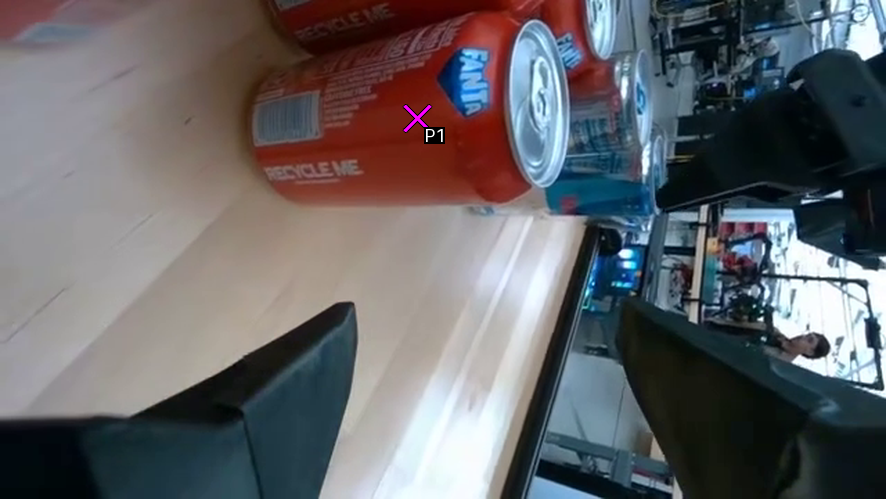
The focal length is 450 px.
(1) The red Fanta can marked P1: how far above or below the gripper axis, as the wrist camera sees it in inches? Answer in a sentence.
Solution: In the tool frame, the up-or-down offset from the tool line to the red Fanta can marked P1 is 1.7 inches up.
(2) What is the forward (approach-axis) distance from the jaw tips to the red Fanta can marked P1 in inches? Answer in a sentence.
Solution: To be level with the red Fanta can marked P1, the gripper must still advance 2.1 inches.
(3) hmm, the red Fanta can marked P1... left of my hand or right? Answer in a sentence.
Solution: The side of the gripper that the red Fanta can marked P1 is on is the left.
